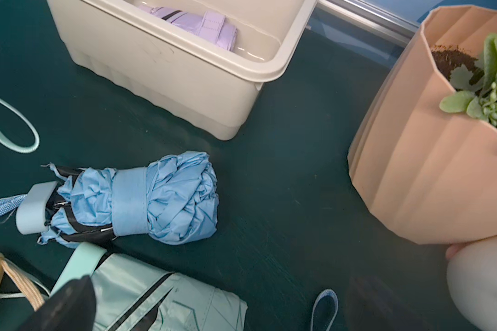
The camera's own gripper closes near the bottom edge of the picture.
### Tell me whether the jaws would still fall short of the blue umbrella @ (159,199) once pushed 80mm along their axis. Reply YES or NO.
YES.

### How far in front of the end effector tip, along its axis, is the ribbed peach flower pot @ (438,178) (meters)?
I'd say 0.166m.

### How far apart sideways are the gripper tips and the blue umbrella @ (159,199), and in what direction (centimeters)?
About 5.3cm left.

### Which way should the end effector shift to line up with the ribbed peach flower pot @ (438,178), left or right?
Pretty sure it's right.

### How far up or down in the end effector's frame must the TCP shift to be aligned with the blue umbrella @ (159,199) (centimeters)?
The gripper should go 9.3cm down.

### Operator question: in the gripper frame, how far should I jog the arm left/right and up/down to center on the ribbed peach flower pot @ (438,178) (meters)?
You'd move 0.196m right and 0.074m down.

